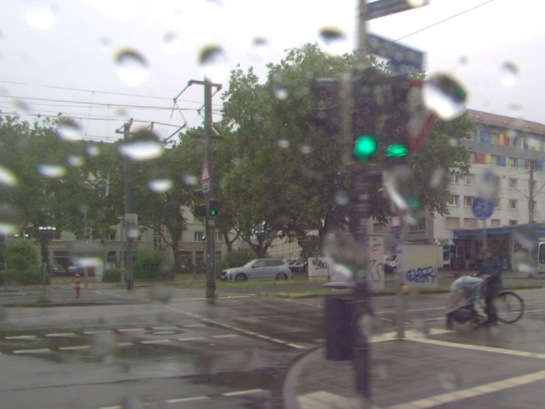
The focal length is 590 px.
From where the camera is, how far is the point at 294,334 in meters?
11.9

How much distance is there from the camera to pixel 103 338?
11.8 m

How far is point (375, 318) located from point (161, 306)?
13.0m

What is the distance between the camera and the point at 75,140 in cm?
7673

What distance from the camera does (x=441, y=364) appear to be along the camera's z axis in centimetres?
803

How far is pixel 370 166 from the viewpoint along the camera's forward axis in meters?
5.52

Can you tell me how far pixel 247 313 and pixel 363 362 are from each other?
10.7m

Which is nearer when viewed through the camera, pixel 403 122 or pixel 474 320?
pixel 403 122

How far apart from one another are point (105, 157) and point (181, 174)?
30.3 feet

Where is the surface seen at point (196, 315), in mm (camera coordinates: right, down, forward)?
(-1879, 2726, 15347)

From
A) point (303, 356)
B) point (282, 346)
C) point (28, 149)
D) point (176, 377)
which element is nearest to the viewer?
point (176, 377)

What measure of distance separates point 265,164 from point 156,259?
44.9 feet

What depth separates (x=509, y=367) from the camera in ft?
24.5

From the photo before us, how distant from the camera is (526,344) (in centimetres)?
927

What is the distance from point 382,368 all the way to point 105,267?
40.6 m

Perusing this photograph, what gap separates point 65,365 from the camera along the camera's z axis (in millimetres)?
8925

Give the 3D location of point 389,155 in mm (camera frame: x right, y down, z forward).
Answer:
(1159, -466, 5826)

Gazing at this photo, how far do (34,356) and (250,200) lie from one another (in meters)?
46.7

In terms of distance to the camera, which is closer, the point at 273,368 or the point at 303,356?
the point at 273,368

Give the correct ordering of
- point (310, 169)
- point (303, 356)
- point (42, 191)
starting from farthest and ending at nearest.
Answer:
point (42, 191), point (310, 169), point (303, 356)

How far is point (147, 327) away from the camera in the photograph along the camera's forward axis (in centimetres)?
1345

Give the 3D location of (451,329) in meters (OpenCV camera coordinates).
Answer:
(3.81, 2.53, 12.03)

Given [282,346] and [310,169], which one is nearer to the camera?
[282,346]
